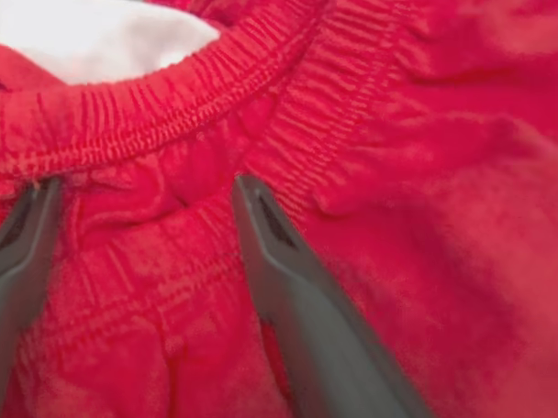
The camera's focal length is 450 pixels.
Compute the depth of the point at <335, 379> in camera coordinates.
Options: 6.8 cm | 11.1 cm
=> 6.8 cm
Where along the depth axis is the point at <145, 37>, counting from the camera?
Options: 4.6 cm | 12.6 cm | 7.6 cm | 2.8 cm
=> 12.6 cm
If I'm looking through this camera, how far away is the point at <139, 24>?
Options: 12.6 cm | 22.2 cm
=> 12.6 cm
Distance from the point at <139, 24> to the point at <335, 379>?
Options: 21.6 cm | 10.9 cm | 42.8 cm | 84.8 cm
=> 10.9 cm
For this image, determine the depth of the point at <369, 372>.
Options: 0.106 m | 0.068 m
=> 0.068 m
